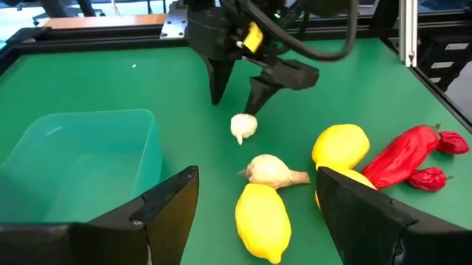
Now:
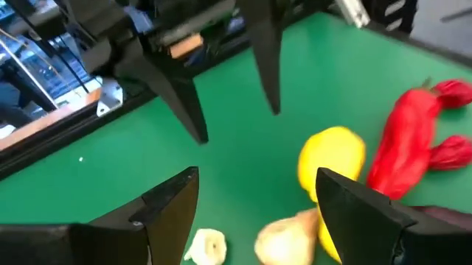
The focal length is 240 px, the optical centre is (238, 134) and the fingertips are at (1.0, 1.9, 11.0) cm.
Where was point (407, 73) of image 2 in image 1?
[425, 115]
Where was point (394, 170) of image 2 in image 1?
[384, 170]
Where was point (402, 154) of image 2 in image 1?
[394, 163]
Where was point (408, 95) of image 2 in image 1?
[419, 128]
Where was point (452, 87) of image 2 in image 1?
[453, 137]
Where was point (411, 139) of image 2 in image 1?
[406, 157]
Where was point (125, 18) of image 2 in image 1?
out of view
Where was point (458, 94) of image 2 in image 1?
[453, 144]
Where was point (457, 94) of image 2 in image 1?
[452, 144]
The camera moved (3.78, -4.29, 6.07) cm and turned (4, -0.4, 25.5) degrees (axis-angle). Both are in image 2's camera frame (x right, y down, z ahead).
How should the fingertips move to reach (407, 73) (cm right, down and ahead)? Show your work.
Same point in image 1: (425, 115)
Lens distortion: small
With the camera's turn undone = (425, 115) rotated by (-4, 0.4, -25.5) degrees = (402, 53)
Disparity in y = 53 - 73 = -20 px
Pixels from centre = 53 - 134 = -81 px
Depth = (focal length * move down - pixels from centre * move ahead) / disparity = (240 * (-4.29) - (-81) * 6.07) / (-20) = (-1029.6 - (-491.67)) / (-20) = -537.93 / (-20) = 26.9 cm
Right of the camera ~ 19.3 cm
Down from the camera ~ -7.0 cm
Offset = (right, down, depth) - fingertips = (19.3, -7.0, 26.9) - (1.0, 1.9, 11.0) = (18.3, -8.9, 15.9) cm
Between the fingers? no
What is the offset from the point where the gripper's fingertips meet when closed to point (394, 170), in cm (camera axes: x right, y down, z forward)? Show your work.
Same point in image 1: (384, 170)
Lens distortion: small
With the camera's turn undone = (384, 170) rotated by (-4, 0.4, -25.5) degrees = (392, 119)
Disparity in y = 119 - 170 = -51 px
Pixels from centre = 119 - 134 = -15 px
Depth = (focal length * move down - pixels from centre * move ahead) / disparity = (240 * (-4.29) - (-15) * 6.07) / (-51) = (-1029.6 - (-91.05)) / (-51) = -938.55 / (-51) = 18.4 cm
Right of the camera = (x - centre x) * depth / focal length = (394 - 238) * 18.4 / 240 = 12.0 cm
Down from the camera = (y - centre y) * depth / focal length = (170 - 134) * 18.4 / 240 = 2.8 cm
Offset = (right, down, depth) - fingertips = (12.0, 2.8, 18.4) - (1.0, 1.9, 11.0) = (11.0, 0.9, 7.4) cm
Between the fingers? no
